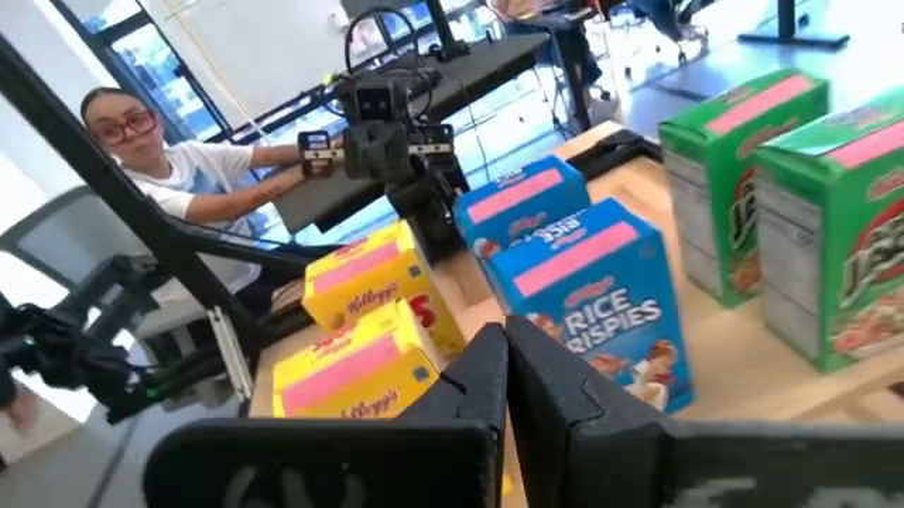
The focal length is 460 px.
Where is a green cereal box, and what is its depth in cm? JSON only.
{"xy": [711, 136], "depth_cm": 23.1}
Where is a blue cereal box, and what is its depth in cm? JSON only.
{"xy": [534, 195], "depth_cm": 25.2}
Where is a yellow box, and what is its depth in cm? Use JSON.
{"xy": [375, 273], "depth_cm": 26.8}
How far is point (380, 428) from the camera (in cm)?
3.5
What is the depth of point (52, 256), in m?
1.25
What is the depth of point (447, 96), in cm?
108.9
